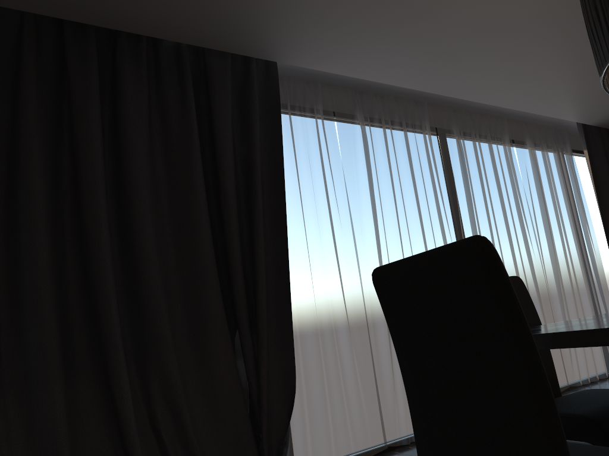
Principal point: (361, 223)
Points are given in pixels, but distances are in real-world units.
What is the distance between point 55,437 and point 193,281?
96 cm

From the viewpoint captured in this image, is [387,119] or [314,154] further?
[387,119]

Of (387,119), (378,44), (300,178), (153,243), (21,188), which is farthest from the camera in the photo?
(387,119)

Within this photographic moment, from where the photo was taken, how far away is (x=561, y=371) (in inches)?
190

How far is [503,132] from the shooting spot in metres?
5.21

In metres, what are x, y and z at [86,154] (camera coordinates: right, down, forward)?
(-1.36, -0.34, 2.59)

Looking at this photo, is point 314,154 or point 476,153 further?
point 476,153

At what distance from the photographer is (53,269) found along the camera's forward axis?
94.9 inches

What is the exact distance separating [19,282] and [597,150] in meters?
5.22

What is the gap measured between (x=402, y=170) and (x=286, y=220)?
119cm

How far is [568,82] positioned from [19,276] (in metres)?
3.89

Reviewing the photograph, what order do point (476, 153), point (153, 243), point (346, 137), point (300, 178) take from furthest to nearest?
point (476, 153) > point (346, 137) > point (300, 178) > point (153, 243)

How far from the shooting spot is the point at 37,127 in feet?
8.27

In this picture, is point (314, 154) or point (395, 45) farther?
point (314, 154)

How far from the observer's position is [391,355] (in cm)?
367

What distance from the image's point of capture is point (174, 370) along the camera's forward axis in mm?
2628

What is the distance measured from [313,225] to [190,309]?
1.08m

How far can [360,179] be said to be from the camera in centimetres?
399

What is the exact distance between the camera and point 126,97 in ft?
9.28

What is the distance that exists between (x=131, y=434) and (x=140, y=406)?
8.9 inches

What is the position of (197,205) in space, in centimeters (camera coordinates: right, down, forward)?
(-92, -10, 293)

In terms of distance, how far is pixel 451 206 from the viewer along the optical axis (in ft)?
14.7

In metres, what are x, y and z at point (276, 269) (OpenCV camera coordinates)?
(-0.53, 0.29, 3.22)
